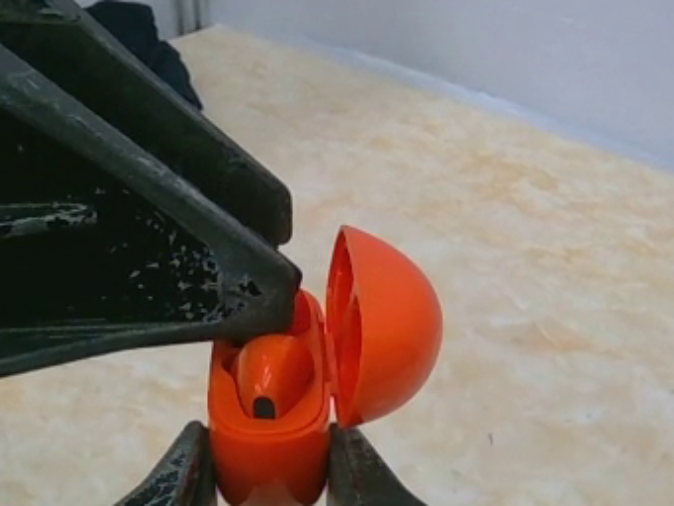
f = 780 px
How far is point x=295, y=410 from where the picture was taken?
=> 0.122 m.
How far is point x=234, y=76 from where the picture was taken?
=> 0.785 m.
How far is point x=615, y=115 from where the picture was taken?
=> 0.661 m.
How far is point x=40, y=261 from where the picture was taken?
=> 0.118 m.
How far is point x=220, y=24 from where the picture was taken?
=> 0.940 m.
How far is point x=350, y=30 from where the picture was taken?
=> 0.822 m.
